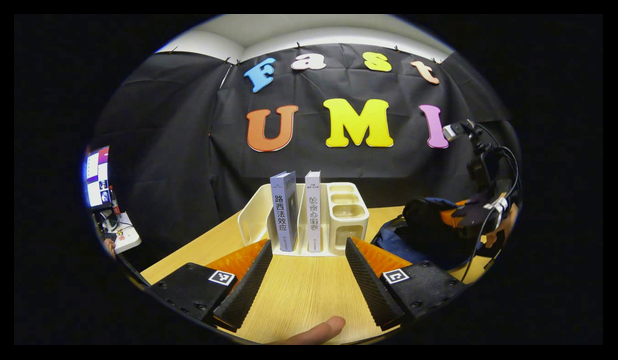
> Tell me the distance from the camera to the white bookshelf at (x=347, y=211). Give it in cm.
38.3
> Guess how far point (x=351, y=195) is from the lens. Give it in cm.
43.4
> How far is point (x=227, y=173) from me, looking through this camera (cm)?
78.4
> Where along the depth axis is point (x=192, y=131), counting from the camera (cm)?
61.7
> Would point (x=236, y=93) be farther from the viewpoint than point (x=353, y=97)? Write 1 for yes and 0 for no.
1
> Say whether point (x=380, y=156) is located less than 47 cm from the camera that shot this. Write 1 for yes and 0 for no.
0
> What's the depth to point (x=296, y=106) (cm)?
69.1
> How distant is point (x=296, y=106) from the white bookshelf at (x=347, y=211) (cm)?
65.7
